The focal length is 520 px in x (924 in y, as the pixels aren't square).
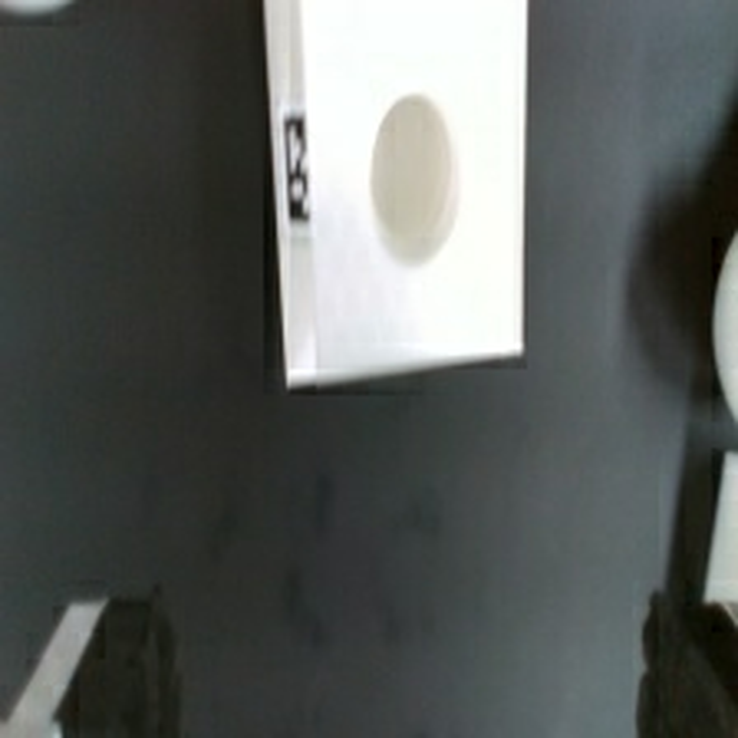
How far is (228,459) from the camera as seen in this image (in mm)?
206

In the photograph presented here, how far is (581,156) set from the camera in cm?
19.8

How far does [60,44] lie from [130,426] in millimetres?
80

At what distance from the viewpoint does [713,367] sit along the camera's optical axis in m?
0.214

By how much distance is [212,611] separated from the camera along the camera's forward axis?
214 millimetres

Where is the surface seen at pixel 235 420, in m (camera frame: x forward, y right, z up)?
(0.204, -0.054, -0.013)

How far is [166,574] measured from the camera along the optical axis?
0.211 m

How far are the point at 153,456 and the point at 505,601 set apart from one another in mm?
148

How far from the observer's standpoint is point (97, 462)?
0.202m

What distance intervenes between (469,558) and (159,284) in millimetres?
137

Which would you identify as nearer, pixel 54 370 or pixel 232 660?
pixel 54 370

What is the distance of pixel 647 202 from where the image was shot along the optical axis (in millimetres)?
203

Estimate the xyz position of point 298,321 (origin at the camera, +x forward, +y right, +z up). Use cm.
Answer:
(19.2, -2.8, 0.9)

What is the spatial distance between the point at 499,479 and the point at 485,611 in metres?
0.034

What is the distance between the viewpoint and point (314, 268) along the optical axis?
0.442 ft

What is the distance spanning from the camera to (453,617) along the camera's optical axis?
0.222 metres

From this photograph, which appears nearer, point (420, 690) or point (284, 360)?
point (284, 360)

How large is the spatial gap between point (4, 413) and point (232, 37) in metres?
0.118

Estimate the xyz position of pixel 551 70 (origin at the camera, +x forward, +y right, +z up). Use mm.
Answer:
(194, 66, 61)
